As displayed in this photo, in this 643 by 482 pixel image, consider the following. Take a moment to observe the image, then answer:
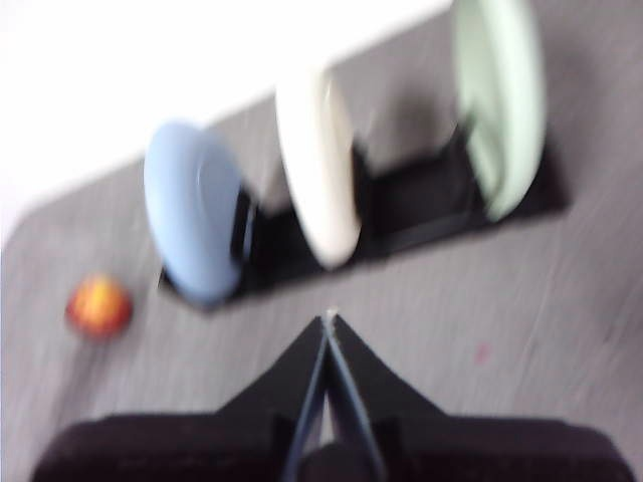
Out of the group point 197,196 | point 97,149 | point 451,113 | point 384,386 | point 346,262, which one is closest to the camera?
point 384,386

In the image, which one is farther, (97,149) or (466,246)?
(97,149)

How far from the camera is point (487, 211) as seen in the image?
0.403 meters

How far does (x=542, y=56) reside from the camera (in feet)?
1.641

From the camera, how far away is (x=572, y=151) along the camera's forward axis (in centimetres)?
42.1

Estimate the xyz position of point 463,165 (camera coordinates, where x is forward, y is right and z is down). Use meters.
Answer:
(0.444, 0.131, -0.073)

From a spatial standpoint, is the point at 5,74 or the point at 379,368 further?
the point at 5,74

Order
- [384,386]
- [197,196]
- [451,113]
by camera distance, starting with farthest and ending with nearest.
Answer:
1. [451,113]
2. [197,196]
3. [384,386]

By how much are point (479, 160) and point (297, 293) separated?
0.232 m

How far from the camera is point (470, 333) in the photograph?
1.239 feet

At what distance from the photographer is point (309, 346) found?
0.350 ft

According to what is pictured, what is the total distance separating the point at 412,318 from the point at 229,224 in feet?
0.694

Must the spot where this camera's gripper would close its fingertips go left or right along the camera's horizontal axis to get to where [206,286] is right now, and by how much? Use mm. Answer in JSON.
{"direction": "left", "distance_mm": 122}

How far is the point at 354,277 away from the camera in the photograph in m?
0.469

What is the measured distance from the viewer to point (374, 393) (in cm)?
8.6

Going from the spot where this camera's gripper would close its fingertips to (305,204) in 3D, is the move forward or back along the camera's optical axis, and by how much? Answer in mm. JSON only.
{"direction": "forward", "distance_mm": 214}

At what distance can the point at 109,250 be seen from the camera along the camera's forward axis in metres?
0.750

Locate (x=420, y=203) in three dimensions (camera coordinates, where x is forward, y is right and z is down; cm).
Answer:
(46.9, 9.4, -3.8)

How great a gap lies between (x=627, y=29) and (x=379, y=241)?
1.103ft

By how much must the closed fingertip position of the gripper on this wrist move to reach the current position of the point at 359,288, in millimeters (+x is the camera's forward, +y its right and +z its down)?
(324, 30, 24)

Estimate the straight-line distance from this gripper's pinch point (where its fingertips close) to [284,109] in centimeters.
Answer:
22.8

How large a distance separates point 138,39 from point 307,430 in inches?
29.61

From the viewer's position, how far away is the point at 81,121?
0.817 metres

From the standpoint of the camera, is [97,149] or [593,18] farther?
[97,149]

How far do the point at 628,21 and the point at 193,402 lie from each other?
23.92 inches

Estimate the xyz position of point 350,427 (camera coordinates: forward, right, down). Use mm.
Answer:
(90, 4, 37)

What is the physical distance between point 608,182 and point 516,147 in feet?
0.469
